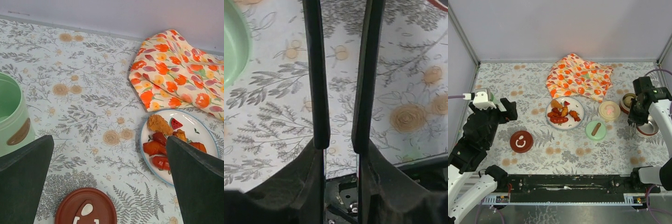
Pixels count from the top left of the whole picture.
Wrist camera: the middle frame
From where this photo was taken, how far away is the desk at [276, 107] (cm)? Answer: Somewhere near 32.0 centimeters.
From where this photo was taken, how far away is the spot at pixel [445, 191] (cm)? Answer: Somewhere near 35.9 centimeters.
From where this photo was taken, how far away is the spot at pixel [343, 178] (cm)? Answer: Somewhere near 38.2 centimeters.
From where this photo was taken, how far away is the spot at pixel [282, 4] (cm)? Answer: Somewhere near 25.6 centimeters.
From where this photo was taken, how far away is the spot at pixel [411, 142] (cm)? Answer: Somewhere near 34.4 centimeters.
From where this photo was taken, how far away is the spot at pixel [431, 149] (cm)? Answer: Somewhere near 34.9 centimeters.
